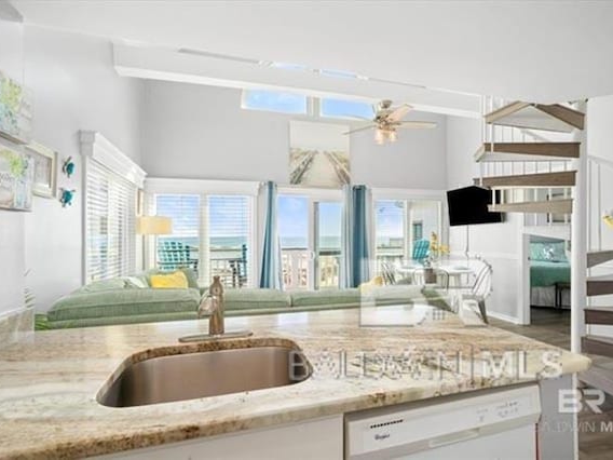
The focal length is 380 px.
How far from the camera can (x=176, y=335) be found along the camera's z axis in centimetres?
152

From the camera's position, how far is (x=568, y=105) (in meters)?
3.45

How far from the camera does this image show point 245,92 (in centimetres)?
659

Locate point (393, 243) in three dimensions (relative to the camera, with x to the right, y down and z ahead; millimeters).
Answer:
(1685, 260, 7285)

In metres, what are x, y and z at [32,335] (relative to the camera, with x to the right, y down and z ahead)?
(-1.04, 0.40, 1.49)

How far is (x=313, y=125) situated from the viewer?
6.84 meters

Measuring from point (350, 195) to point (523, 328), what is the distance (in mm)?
3421

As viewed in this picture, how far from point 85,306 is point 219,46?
5.79ft

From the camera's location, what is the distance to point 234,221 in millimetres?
6472

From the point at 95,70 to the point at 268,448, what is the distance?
4.20 m

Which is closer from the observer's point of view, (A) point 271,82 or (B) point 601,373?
(B) point 601,373

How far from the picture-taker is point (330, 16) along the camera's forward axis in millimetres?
1529

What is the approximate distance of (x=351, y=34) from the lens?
1.68 metres

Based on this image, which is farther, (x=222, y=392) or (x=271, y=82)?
(x=271, y=82)

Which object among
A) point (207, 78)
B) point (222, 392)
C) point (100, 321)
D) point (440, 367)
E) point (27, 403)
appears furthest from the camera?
point (207, 78)

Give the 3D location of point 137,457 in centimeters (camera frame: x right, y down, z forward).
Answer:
(-36, 48, 82)

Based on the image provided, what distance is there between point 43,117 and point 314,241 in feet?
15.2

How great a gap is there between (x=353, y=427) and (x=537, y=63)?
80.1 inches

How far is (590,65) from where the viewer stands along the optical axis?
1979mm

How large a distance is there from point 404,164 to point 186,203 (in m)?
4.11

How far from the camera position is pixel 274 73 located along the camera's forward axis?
4297 millimetres

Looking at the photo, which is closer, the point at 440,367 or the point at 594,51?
the point at 440,367

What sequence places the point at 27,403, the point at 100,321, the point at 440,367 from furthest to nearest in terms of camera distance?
the point at 100,321, the point at 440,367, the point at 27,403
